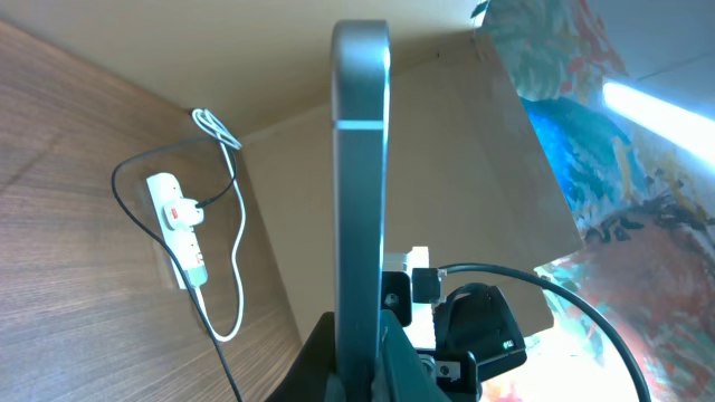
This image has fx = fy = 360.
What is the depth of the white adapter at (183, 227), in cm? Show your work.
Actual size ≈ 20.2 cm
Edges: (167, 173), (200, 284)
Apparent size = √((200 - 167)² + (284 - 173)²) = 116 px
Distance from the camera = focal length × actual size / apparent size = 360 × 20.2 / 116 = 62.7 cm
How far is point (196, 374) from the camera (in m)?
0.56
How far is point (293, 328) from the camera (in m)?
0.98
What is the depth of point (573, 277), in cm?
220.3
